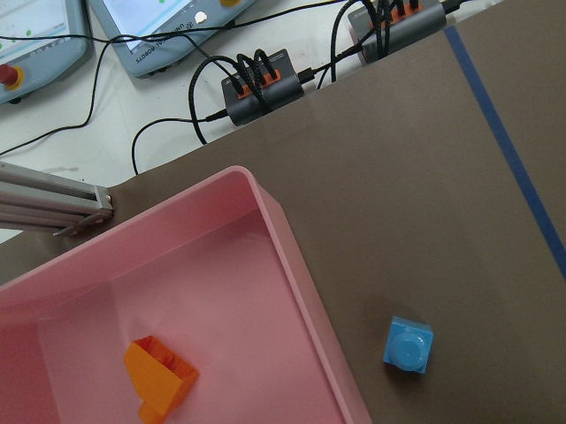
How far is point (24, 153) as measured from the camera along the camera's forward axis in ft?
2.045

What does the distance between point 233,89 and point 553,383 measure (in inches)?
17.34

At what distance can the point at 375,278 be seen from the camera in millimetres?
359

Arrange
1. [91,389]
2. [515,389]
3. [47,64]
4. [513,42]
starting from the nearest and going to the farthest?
1. [515,389]
2. [513,42]
3. [91,389]
4. [47,64]

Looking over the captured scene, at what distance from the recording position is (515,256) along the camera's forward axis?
332mm

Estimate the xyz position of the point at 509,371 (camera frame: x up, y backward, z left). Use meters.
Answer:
(-0.128, -0.323, -0.179)

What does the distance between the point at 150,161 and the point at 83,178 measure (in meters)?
0.112

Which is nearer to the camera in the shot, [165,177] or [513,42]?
[513,42]

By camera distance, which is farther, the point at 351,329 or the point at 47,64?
the point at 47,64

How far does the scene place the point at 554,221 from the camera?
12.92 inches

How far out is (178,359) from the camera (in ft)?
1.285

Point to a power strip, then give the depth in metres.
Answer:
(269, 79), 0.492 metres

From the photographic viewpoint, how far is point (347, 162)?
1.243ft

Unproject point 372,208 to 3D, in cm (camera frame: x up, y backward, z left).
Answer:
(0.2, -36.7, -8.0)

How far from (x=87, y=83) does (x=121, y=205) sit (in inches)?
10.97

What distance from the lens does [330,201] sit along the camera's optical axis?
0.378m

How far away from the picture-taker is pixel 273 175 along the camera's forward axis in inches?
15.60

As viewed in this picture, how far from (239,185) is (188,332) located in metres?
0.165
